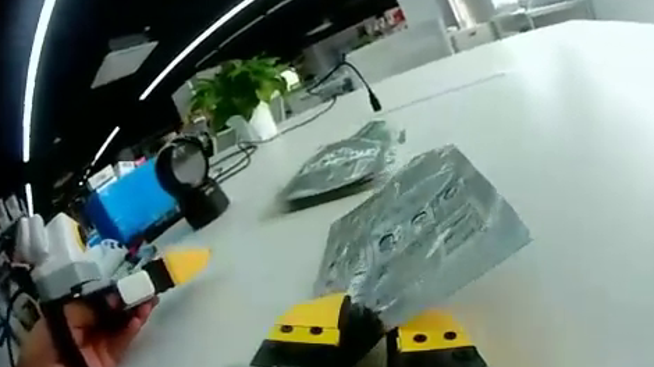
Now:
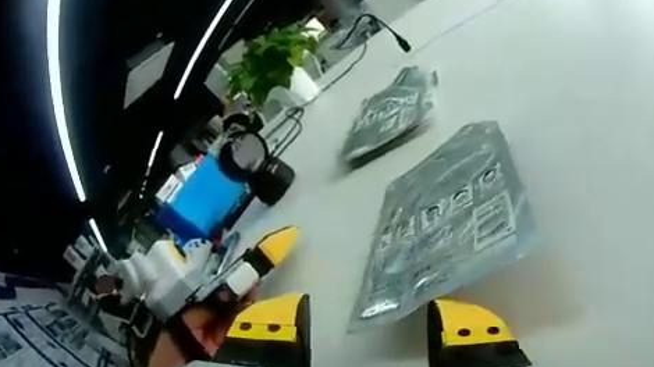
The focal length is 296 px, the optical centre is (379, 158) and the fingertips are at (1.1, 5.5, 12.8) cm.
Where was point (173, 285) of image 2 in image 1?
[62, 266]
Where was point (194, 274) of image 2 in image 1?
[88, 265]
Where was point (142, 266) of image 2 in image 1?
[37, 231]
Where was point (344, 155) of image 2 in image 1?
[286, 194]
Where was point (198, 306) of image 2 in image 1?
[81, 301]
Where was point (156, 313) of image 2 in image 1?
[39, 291]
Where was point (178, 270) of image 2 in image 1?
[71, 252]
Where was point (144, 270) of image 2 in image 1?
[37, 236]
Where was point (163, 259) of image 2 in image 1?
[61, 234]
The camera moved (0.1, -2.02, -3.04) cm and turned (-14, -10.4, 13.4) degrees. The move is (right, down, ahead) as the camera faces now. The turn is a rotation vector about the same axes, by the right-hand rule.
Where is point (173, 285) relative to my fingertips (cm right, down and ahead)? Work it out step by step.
Same point in image 1: (62, 266)
Lens distortion: too large to triangulate
Depth by eye ~ 18.5 cm
Right of the camera ~ -17.2 cm
Down from the camera ~ 10.7 cm
From the fingertips = (right, down, depth) - fingertips = (-17.2, 10.7, 18.5) - (1.1, 5.5, 12.8) = (-18.3, 5.2, 5.7) cm
Between the fingers? no
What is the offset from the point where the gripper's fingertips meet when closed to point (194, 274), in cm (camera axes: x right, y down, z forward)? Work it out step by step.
Same point in image 1: (88, 265)
Lens distortion: too large to triangulate
Depth by eye ~ 20.8 cm
Right of the camera ~ -16.3 cm
Down from the camera ~ 10.3 cm
From the fingertips = (right, down, depth) - fingertips = (-16.3, 10.3, 20.8) - (1.1, 5.5, 12.8) = (-17.4, 4.8, 8.0) cm
Between the fingers? no
